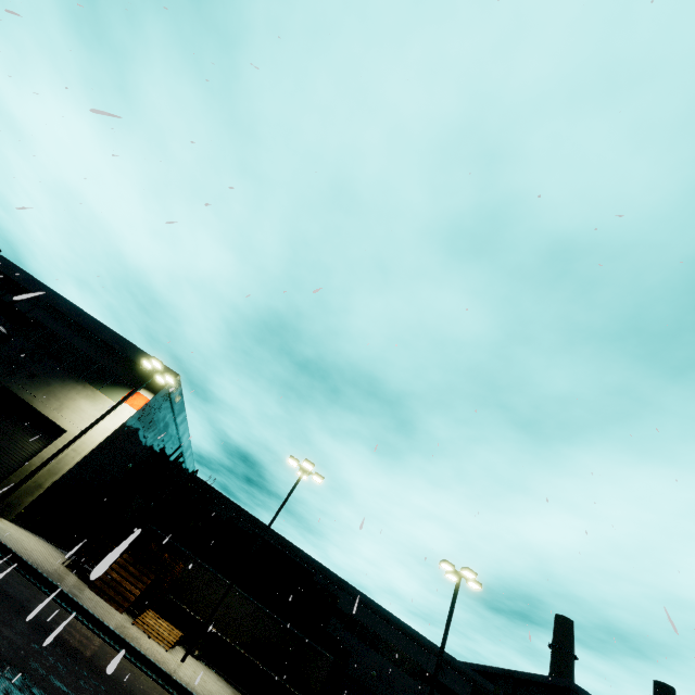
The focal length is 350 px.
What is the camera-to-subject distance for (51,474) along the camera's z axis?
18.8 metres

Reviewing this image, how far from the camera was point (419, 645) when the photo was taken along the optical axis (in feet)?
121

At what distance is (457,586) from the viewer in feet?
63.8

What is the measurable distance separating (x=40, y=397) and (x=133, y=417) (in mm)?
5276

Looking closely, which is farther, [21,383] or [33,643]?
[21,383]

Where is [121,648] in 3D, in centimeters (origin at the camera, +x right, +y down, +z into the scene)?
(-734, 977, 1127)

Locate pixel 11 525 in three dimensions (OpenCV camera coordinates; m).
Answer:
(-16.28, 8.60, 16.83)

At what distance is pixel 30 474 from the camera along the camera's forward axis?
17.1 metres

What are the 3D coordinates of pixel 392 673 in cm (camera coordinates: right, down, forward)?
(455, 3296, 3509)

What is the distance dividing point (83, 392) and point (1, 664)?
64.3ft

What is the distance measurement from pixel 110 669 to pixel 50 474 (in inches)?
928

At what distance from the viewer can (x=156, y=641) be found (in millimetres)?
14516

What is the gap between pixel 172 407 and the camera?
2619 cm

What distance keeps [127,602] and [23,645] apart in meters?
11.8

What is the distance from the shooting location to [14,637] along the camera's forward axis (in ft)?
22.9

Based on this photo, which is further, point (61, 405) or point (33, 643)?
point (61, 405)

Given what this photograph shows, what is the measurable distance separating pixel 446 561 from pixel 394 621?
24.9 m

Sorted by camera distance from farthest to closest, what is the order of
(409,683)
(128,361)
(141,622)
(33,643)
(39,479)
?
(409,683) → (128,361) → (39,479) → (141,622) → (33,643)

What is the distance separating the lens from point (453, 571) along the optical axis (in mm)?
20469

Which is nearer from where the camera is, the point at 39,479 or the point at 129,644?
the point at 129,644

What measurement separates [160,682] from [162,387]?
52.8 ft

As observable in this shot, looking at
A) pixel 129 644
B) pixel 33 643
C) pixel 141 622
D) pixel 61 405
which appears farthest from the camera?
pixel 61 405

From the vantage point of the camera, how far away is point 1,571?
1035 cm
